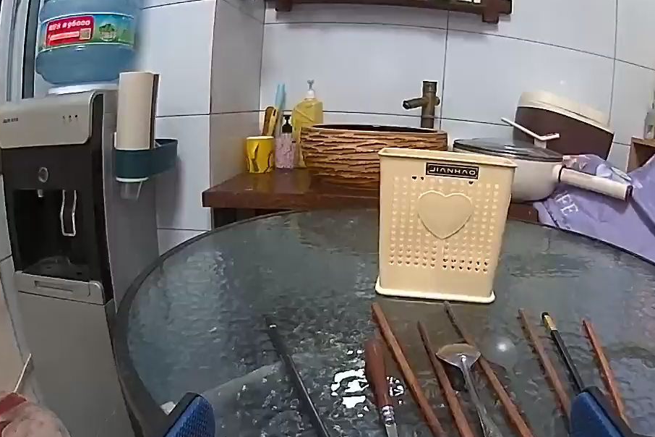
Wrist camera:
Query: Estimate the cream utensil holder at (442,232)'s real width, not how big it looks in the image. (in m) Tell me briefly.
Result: About 0.131 meters.
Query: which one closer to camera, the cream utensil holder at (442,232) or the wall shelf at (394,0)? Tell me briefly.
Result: Pretty sure it's the cream utensil holder.
